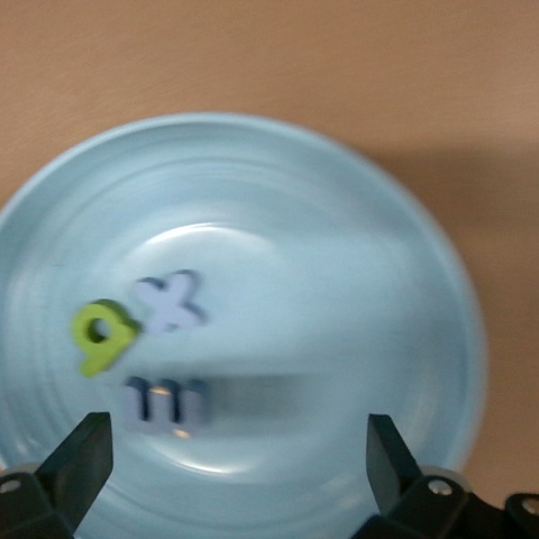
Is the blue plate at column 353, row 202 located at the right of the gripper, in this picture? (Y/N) Y
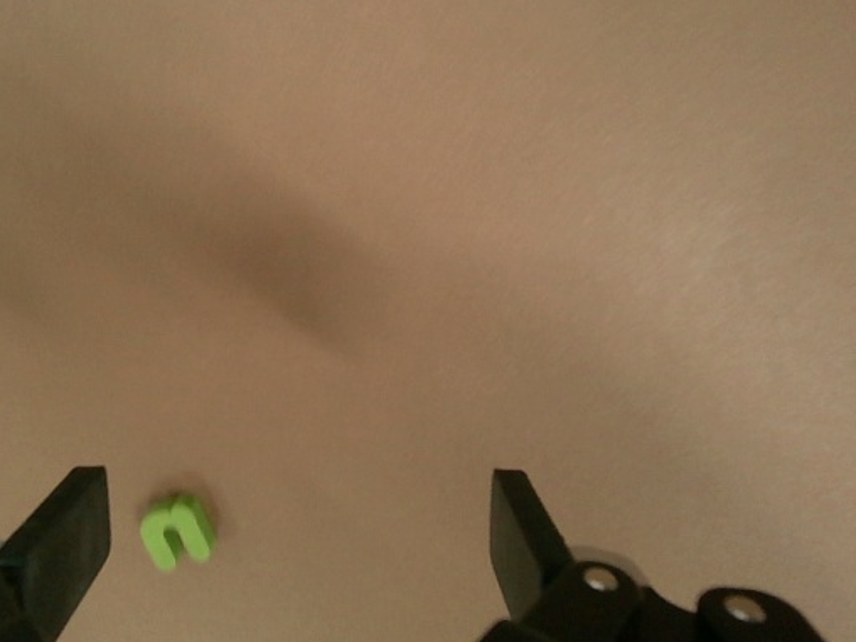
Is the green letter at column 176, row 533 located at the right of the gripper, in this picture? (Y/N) N
